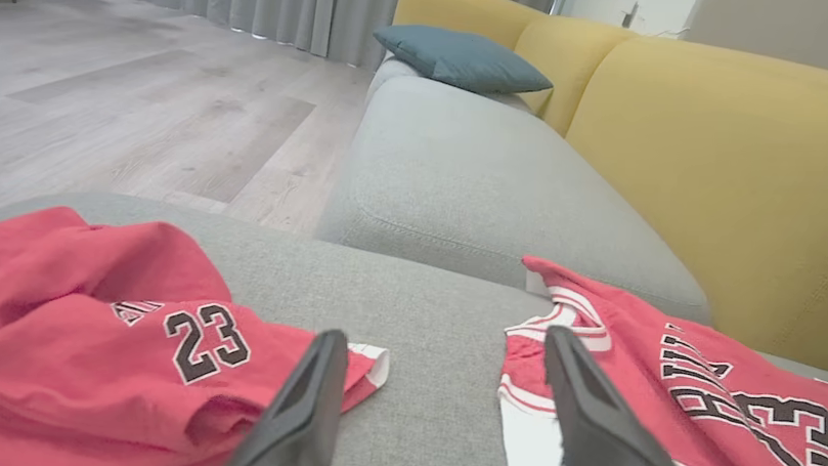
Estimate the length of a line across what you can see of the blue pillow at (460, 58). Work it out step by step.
Actual size ≈ 65.1 cm
Edges: (374, 33), (552, 86)
Apparent size = √((552 - 374)² + (86 - 33)²) = 186 px
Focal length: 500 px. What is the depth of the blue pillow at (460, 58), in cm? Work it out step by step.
Distance from the camera = focal length × actual size / apparent size = 500 × 65.1 / 186 = 175.0 cm
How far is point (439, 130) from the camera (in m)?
0.925
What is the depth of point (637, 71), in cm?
123.8
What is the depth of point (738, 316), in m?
0.722
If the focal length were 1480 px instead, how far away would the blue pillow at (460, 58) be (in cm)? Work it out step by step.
Distance from the camera = focal length × actual size / apparent size = 1480 × 65.1 / 186 = 518.0 cm
